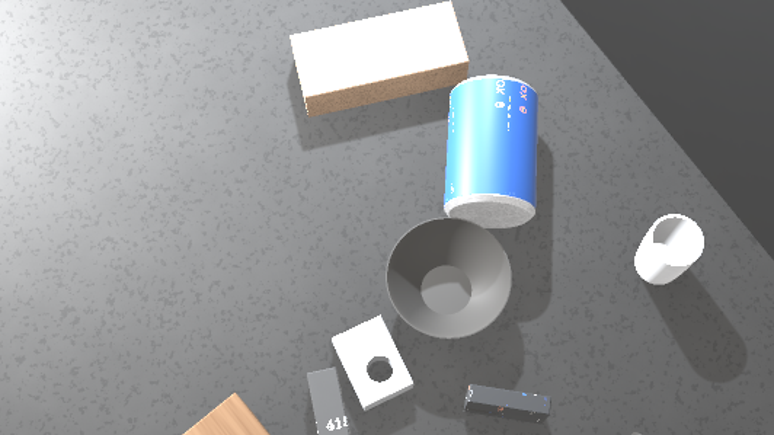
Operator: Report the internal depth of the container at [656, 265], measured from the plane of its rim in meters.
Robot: 0.06
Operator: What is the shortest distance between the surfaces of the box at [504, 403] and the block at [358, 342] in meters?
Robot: 0.04
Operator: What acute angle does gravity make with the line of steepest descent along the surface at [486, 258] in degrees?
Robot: 35
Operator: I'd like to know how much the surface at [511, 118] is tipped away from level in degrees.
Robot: 20
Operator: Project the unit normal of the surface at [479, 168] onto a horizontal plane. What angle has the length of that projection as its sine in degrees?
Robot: 19
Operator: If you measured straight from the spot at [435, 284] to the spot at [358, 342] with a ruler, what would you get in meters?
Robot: 0.08
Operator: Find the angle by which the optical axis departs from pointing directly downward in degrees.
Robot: 19
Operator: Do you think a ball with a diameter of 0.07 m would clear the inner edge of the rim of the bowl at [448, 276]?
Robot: Yep
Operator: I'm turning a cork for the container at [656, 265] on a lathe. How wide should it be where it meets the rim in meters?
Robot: 0.04
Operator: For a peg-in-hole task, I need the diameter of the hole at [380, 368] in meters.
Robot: 0.02
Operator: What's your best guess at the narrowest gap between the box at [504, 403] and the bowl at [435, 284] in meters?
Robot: 0.04
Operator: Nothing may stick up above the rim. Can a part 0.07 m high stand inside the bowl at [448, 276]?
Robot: Nope
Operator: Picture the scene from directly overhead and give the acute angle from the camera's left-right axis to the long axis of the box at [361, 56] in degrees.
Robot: 14
